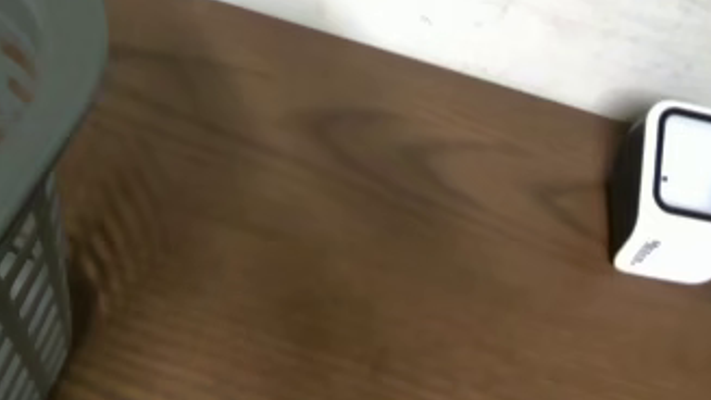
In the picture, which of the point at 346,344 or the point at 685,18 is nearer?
the point at 346,344

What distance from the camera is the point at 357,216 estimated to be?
54.4cm

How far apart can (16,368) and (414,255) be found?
283mm

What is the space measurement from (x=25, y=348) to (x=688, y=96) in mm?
541

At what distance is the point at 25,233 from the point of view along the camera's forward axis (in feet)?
1.003

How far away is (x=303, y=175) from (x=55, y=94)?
307mm

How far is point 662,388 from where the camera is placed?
51.3 cm

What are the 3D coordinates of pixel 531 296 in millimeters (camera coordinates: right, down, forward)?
(135, 74, 534)

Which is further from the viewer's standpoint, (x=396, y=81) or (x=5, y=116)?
(x=396, y=81)

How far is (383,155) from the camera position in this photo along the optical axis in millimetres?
578

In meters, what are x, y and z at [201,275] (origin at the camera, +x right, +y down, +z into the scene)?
(-0.108, 0.053, 0.500)

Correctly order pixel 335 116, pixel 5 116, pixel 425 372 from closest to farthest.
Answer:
pixel 5 116 < pixel 425 372 < pixel 335 116

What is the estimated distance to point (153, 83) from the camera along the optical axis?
57.6 cm

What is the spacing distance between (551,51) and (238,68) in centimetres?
26.4

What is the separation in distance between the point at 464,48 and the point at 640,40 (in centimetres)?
14.5

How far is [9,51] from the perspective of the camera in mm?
323

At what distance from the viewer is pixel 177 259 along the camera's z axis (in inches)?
19.80

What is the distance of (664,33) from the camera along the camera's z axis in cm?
55.3

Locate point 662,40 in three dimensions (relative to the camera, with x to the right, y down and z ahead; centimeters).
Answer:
(24.7, -12.8, 55.8)

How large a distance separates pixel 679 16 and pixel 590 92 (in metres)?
0.106

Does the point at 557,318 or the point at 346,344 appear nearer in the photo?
the point at 346,344

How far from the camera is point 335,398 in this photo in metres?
0.471

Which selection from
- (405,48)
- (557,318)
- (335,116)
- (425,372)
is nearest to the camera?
(425,372)
